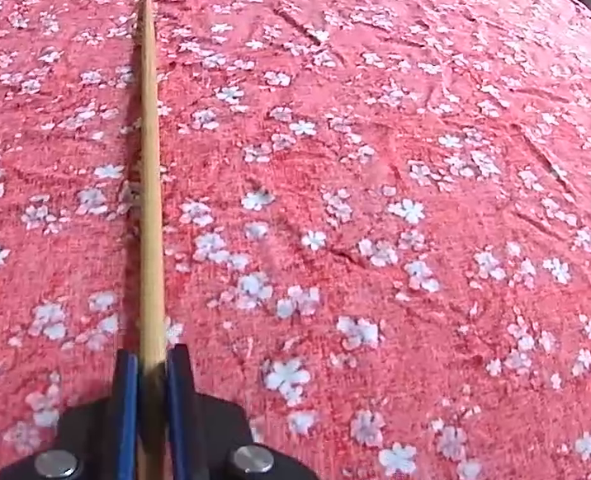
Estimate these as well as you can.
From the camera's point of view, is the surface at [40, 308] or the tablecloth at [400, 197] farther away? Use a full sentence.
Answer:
From the camera's viewpoint, the farther of the tablecloth at [400, 197] and the surface at [40, 308] is the tablecloth at [400, 197].
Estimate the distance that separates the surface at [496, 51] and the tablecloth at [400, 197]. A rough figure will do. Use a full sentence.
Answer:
The distance from the surface at [496, 51] to the tablecloth at [400, 197] is 17 centimeters.
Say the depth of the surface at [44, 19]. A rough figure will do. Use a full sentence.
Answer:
The camera sees the surface at [44, 19] at a depth of 24 centimeters.
